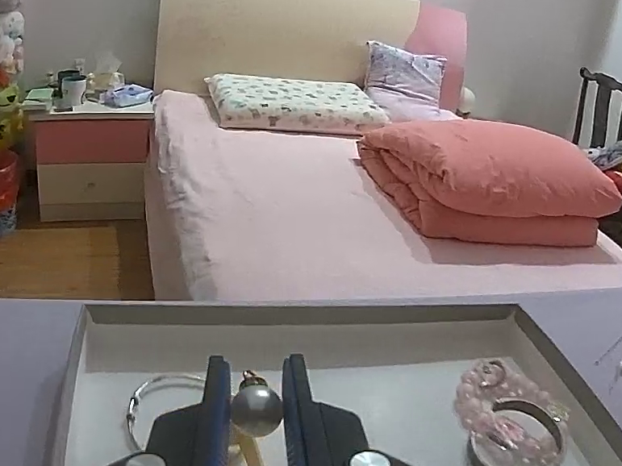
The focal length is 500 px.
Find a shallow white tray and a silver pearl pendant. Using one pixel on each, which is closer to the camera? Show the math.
Shallow white tray: pixel (381, 363), depth ≈ 33.0 cm
Silver pearl pendant: pixel (256, 406), depth ≈ 11.9 cm
Depths: 11.9 < 33.0
Answer: silver pearl pendant
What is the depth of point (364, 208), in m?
1.310
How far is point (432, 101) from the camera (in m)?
2.130
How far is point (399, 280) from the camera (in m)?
1.029
